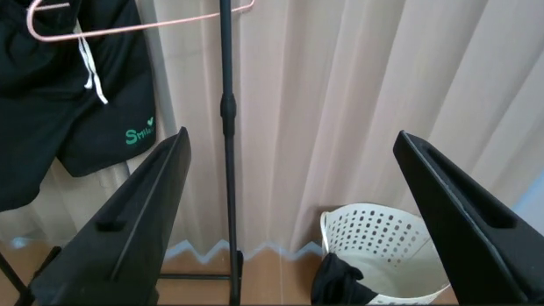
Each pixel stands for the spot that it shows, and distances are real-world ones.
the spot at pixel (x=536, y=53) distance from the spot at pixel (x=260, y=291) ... 1.165 m
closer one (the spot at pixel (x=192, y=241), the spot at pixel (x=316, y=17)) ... the spot at pixel (x=316, y=17)
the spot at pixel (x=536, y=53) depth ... 0.711 m
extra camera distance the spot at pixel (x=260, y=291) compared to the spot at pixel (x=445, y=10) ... 0.486 m
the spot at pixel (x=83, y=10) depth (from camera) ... 0.554 m
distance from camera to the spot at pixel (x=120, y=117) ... 0.715 m
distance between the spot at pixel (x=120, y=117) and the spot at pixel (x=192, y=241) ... 0.693 m
